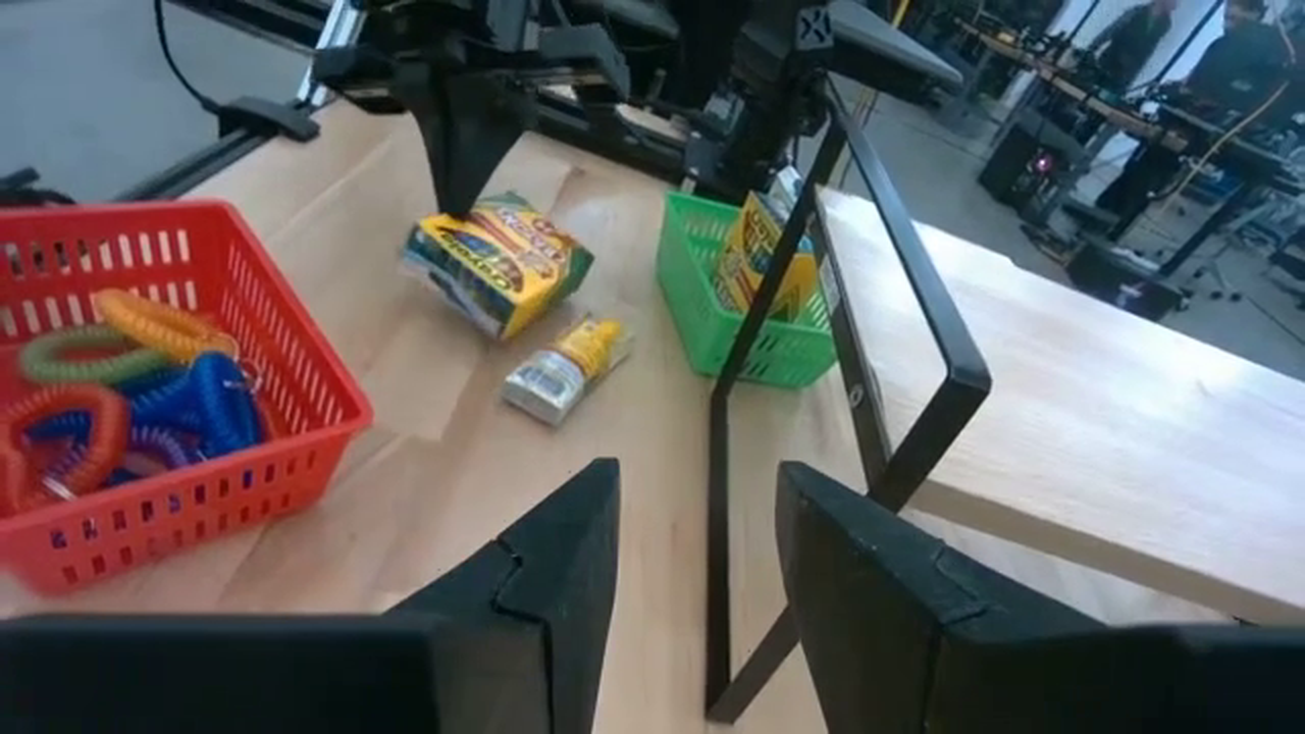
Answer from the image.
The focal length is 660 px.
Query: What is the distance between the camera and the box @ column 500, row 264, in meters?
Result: 0.37
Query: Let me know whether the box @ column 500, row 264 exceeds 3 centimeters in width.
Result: yep
